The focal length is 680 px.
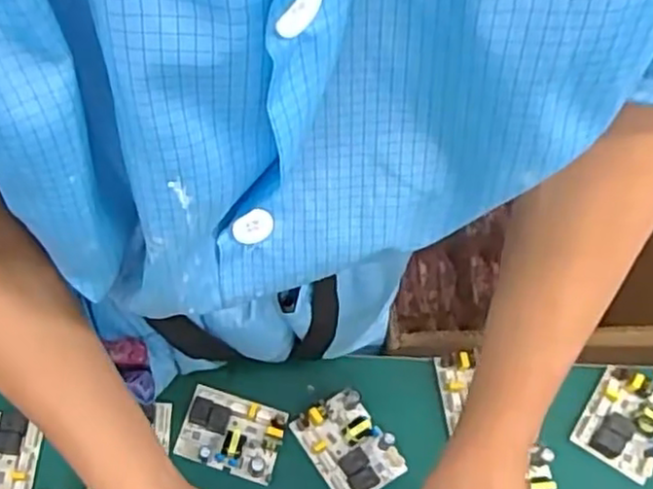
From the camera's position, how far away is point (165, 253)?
0.284 metres

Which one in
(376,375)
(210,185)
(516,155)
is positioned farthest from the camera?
(376,375)

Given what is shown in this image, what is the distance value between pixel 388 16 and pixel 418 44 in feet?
0.052

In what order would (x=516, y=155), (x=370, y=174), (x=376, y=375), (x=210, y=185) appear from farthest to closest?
(x=376, y=375) → (x=370, y=174) → (x=516, y=155) → (x=210, y=185)

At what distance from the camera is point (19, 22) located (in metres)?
0.200

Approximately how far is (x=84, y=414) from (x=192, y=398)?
0.705 feet

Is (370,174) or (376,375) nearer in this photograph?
(370,174)

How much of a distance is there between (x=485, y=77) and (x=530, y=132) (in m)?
0.031

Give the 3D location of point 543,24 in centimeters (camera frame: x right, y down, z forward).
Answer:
(6.9, -7.1, 25.0)

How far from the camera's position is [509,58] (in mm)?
260

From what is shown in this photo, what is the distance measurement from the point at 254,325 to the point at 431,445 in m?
0.209

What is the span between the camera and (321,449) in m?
0.548

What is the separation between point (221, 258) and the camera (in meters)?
0.341

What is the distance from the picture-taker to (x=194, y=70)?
218 millimetres

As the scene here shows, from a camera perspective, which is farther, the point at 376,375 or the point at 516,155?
the point at 376,375

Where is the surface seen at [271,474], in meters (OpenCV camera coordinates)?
(-0.045, 0.188, 0.538)

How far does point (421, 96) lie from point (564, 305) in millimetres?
164

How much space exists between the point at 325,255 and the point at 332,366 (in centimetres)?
26.7

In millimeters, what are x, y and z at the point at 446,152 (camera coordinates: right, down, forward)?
(50, -39, 317)

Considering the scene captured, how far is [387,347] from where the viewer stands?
627mm

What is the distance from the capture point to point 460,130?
301mm

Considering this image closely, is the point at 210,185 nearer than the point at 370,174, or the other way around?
the point at 210,185

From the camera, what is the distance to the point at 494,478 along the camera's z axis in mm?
416
